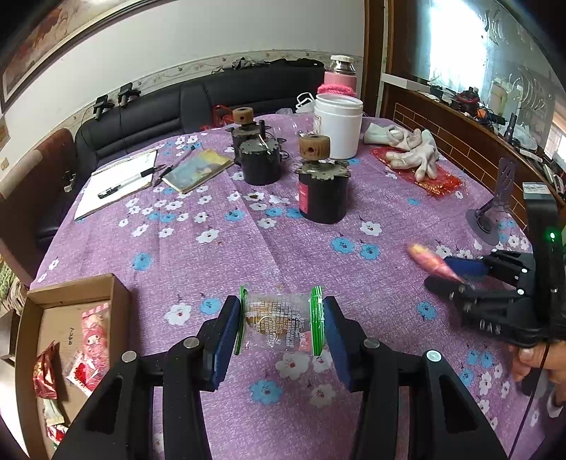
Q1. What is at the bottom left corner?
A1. It is an open cardboard box with packets inside.

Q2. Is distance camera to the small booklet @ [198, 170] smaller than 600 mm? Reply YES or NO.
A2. YES

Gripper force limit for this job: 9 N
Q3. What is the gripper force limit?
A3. 9 N

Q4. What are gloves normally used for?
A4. They are worn to protect the hands.

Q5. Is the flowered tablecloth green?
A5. No, it's purple.

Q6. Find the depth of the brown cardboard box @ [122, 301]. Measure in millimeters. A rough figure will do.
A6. 168

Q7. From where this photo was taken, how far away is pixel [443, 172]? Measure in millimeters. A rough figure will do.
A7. 316

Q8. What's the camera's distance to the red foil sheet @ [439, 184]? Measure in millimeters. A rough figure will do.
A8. 287

